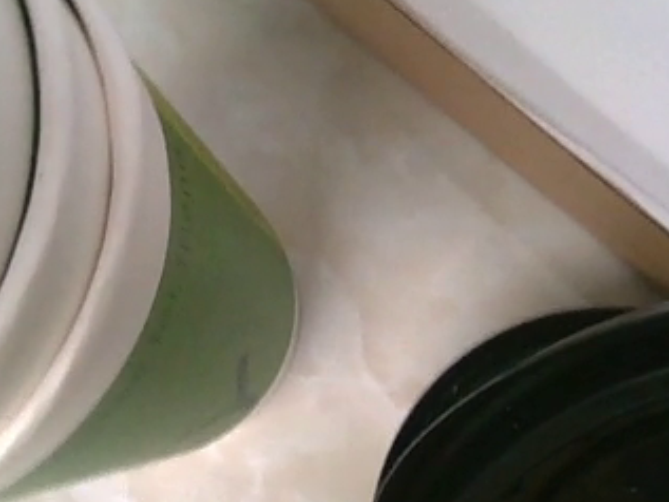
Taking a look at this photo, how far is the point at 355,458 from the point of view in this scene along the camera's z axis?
192 mm

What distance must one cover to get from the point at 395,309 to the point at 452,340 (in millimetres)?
16

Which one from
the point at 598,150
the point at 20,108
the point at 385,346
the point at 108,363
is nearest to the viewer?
the point at 20,108

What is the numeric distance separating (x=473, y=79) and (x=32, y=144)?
95mm

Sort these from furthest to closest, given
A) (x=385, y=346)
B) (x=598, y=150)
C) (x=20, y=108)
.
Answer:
(x=385, y=346) > (x=598, y=150) > (x=20, y=108)

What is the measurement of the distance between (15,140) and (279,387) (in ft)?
0.43

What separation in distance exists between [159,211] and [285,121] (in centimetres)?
11.6

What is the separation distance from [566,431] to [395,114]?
13.6 centimetres

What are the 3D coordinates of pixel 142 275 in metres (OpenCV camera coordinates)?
(-0.023, 0.003, 0.101)

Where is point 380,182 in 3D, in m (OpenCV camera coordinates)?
(0.012, -0.016, 0.205)

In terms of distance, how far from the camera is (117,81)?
0.311ft

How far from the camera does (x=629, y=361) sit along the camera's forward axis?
0.08 m

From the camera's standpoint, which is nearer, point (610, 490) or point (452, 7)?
point (610, 490)

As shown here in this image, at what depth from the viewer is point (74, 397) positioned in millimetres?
98

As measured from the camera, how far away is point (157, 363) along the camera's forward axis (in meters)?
0.12

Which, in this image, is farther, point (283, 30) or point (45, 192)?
point (283, 30)

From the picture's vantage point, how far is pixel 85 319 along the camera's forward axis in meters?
0.09

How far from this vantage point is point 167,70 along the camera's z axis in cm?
22.6

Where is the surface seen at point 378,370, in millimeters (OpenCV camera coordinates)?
(11, 28, 195)

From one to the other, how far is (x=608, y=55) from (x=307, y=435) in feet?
0.35

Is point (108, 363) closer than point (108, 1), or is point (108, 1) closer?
point (108, 363)

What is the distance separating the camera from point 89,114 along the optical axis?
8.7 centimetres

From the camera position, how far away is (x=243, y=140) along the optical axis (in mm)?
217
